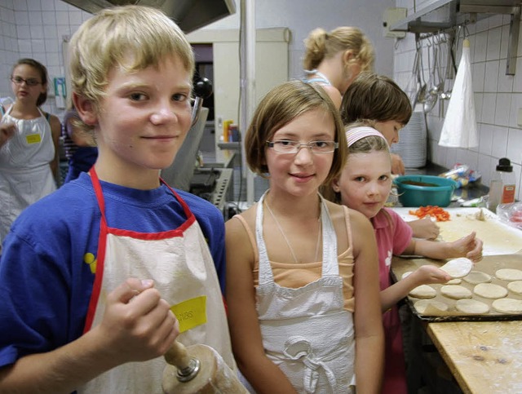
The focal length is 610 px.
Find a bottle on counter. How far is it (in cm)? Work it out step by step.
Pixel: (502, 185)
Edges: (494, 211), (507, 158)
Span in the image = √((507 − 494)² + (211 − 158)²) = 55 px
Physical span ≈ 15.9 cm
Distance = focal length × physical span ÷ span in the image = 610 × 15.9 ÷ 55 = 176.3 cm
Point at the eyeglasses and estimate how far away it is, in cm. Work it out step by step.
Pixel: (298, 146)
Edges: (267, 145), (338, 147)
Span in the image = √((338 − 267)² + (147 − 145)²) = 71 px
Physical span ≈ 13.4 cm
Distance = focal length × physical span ÷ span in the image = 610 × 13.4 ÷ 71 = 115.1 cm
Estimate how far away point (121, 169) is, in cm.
96.2
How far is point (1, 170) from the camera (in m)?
2.408
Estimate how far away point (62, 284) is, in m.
0.910
